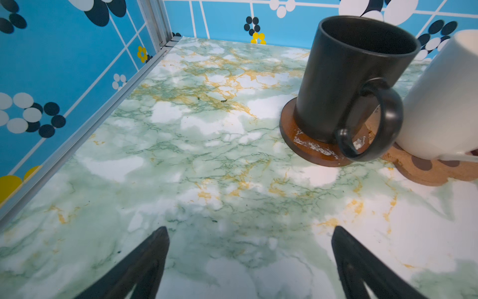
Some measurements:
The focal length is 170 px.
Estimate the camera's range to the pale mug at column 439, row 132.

Roughly 0.159 m.

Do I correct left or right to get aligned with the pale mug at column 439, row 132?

Right.

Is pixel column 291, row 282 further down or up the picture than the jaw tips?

Down.

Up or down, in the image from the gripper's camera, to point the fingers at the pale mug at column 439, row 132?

Up.

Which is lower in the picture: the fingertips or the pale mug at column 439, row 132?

The fingertips.

